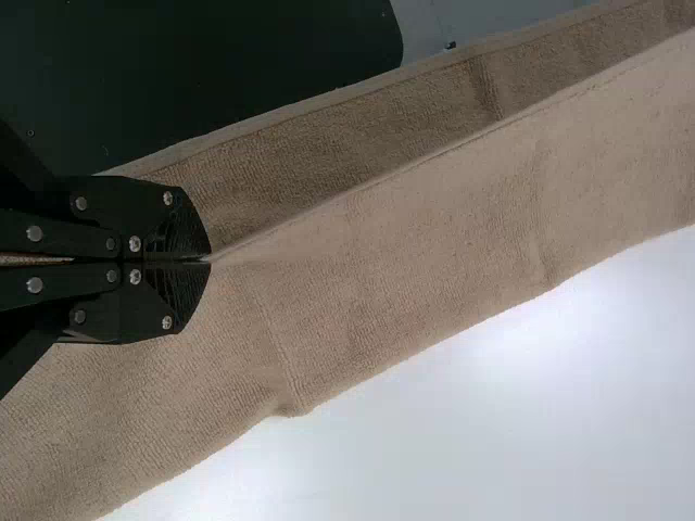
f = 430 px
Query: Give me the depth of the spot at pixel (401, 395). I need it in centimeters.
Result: The distance between the lens and the spot at pixel (401, 395) is 31.1 cm.
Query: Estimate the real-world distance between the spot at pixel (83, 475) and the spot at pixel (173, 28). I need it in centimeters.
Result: Taking depth into account, the spot at pixel (83, 475) and the spot at pixel (173, 28) are 58.7 cm apart.
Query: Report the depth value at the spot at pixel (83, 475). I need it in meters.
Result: The spot at pixel (83, 475) is at a depth of 0.251 m.
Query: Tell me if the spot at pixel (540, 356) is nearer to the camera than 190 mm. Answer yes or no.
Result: no
